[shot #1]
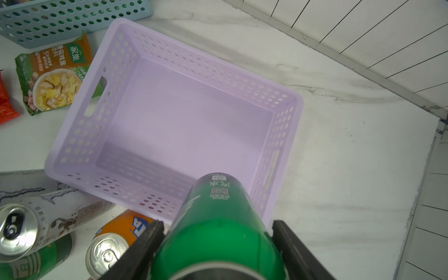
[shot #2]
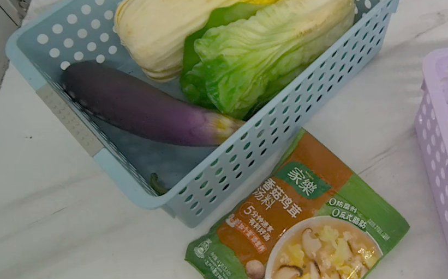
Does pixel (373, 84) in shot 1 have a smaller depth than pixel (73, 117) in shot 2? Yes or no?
no

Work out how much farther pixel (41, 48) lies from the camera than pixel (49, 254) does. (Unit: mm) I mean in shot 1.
about 75mm

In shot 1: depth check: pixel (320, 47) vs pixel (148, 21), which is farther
pixel (320, 47)

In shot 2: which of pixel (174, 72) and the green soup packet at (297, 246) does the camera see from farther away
pixel (174, 72)

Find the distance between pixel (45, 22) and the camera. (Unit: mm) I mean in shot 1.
about 286mm

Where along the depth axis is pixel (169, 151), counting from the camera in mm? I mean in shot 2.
about 360mm

